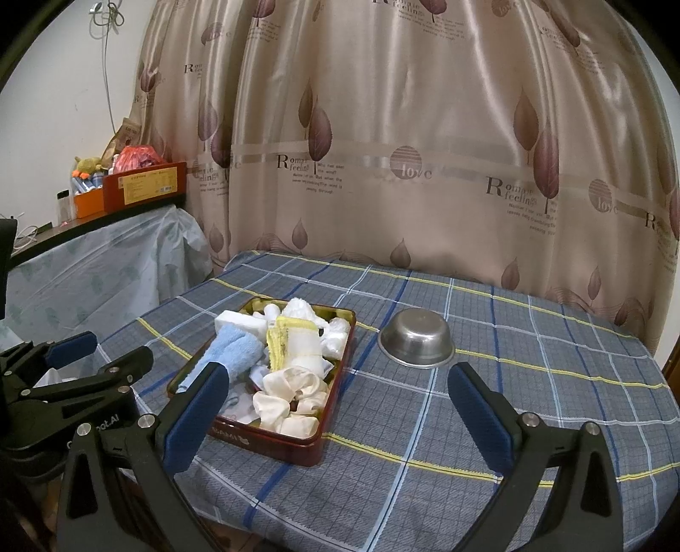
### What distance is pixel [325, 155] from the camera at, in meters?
0.558

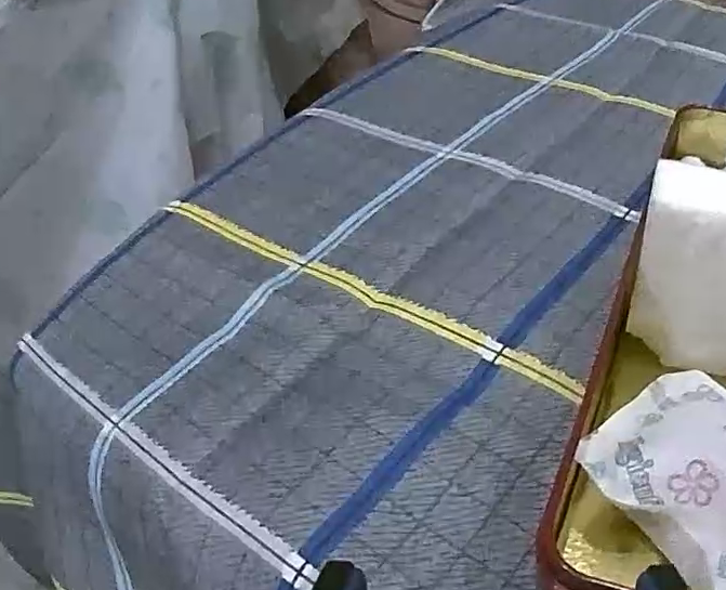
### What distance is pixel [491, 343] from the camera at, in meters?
0.245

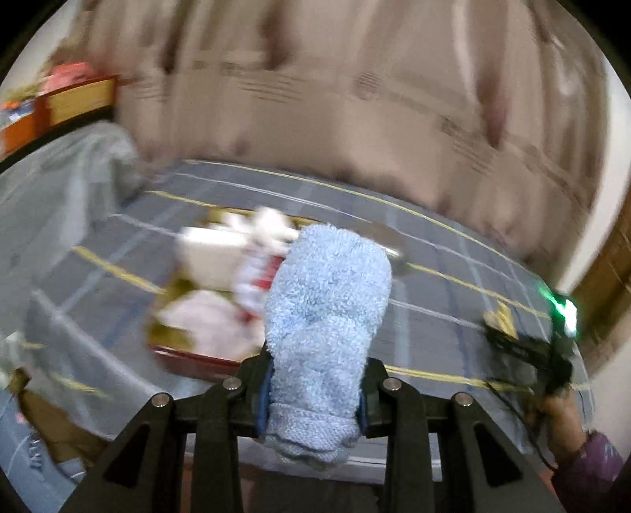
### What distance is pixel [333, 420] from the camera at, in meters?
0.071

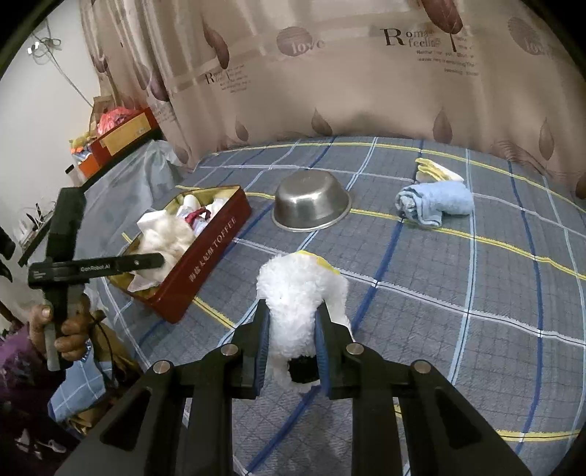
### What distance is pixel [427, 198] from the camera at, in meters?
0.223

